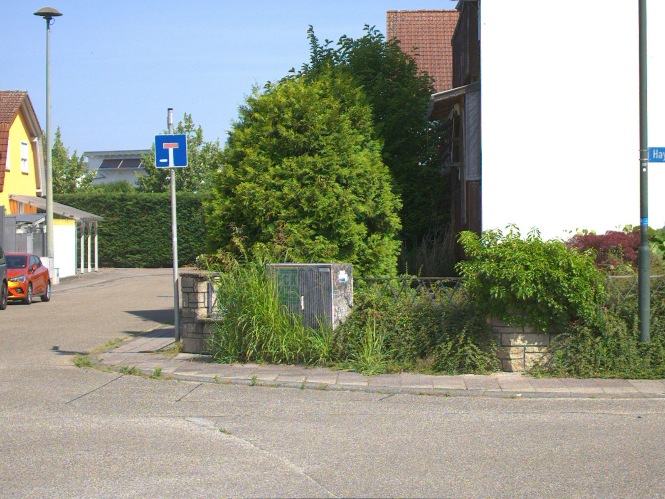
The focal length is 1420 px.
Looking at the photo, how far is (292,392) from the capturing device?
13433 millimetres

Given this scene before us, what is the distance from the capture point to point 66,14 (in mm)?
58229

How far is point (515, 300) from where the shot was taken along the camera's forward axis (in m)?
14.1

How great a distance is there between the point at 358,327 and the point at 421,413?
3.86 metres

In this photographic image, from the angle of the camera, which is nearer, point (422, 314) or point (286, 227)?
point (422, 314)

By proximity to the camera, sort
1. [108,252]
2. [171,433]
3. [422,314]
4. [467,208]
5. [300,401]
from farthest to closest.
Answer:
[108,252]
[467,208]
[422,314]
[300,401]
[171,433]

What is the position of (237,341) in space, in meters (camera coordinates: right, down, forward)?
(-1.09, 1.05, 16.43)

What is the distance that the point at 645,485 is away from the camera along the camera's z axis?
8204mm

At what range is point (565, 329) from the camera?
1409 cm

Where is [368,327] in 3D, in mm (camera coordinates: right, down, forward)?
(387, 845, 15505)

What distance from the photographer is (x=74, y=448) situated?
31.9 ft

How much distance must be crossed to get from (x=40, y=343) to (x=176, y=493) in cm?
1361

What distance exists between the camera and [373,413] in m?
11.7

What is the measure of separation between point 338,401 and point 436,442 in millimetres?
2548

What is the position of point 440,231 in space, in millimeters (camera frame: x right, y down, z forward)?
(1993, -335, 26318)

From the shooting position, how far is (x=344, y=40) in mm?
29117

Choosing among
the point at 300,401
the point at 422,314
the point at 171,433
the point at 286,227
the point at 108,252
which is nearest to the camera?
the point at 171,433

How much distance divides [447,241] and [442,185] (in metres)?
2.62

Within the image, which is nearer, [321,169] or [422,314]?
[422,314]

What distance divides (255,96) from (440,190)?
5.70 meters

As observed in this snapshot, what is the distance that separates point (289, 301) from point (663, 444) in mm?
6839

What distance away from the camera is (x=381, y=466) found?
910cm

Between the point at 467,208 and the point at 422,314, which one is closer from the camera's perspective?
the point at 422,314
